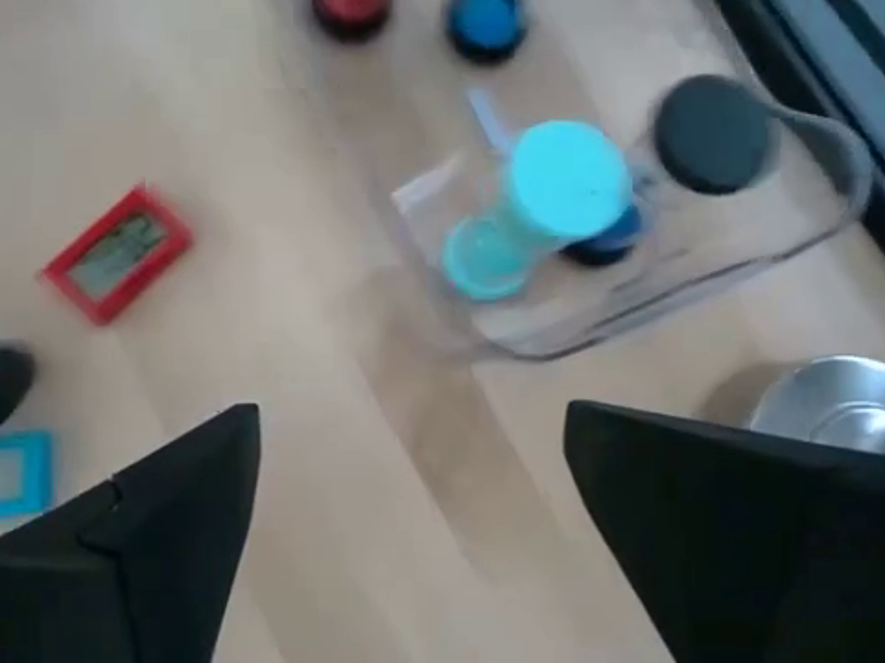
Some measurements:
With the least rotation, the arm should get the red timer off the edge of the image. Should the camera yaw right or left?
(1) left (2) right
(2)

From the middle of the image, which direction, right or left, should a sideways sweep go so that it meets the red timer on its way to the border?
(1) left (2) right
(1)

